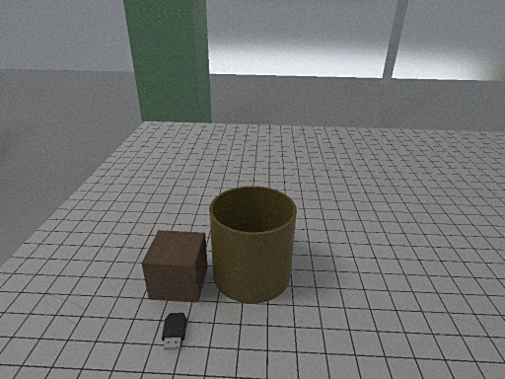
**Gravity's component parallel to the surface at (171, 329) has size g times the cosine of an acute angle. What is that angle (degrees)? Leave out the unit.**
90

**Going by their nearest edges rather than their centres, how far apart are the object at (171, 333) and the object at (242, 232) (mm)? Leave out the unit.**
45

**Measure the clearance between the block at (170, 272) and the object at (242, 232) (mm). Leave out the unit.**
7

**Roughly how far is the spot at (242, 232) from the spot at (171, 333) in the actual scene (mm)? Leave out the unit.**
110

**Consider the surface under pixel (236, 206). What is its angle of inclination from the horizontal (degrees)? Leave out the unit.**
90

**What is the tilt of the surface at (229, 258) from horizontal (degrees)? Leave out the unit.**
90

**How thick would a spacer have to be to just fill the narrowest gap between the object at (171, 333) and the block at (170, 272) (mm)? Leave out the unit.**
17

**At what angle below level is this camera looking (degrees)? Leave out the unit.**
30

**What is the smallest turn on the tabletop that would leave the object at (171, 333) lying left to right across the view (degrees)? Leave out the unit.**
86

